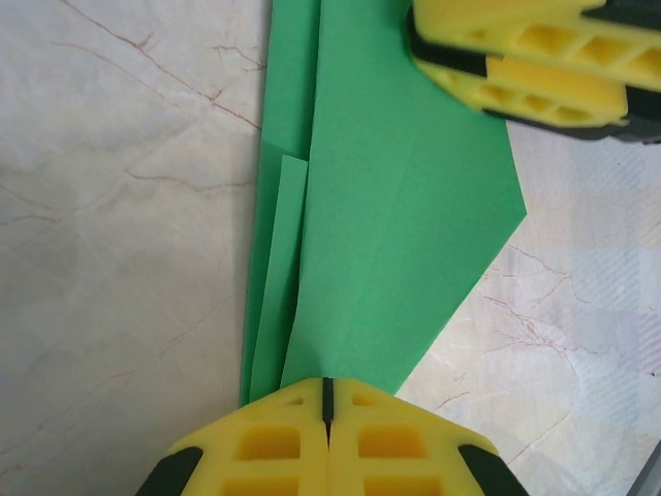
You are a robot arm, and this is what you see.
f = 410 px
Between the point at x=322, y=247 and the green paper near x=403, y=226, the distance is 2.8 cm.
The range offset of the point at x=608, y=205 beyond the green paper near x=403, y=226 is 12.8 cm.
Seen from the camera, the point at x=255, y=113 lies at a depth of 8.4 cm.
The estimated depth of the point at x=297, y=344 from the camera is 8.8 cm.
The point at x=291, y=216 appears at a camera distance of 8.6 cm.
